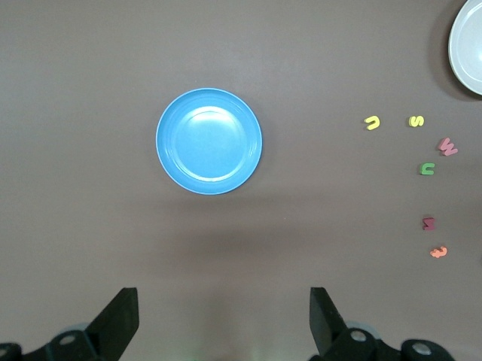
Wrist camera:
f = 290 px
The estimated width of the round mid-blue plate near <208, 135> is 19.7 centimetres.
